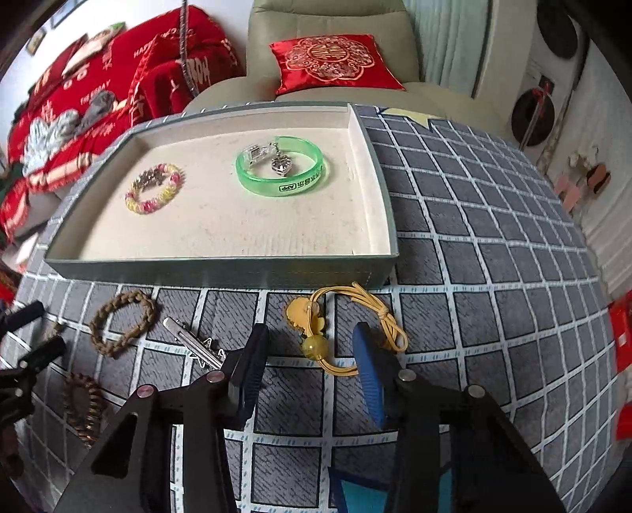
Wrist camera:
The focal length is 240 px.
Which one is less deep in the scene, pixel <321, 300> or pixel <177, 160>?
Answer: pixel <321, 300>
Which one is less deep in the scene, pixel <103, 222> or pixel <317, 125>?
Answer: pixel <103, 222>
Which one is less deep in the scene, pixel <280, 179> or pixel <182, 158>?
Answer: pixel <280, 179>
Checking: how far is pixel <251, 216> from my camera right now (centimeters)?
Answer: ~17.0 cm
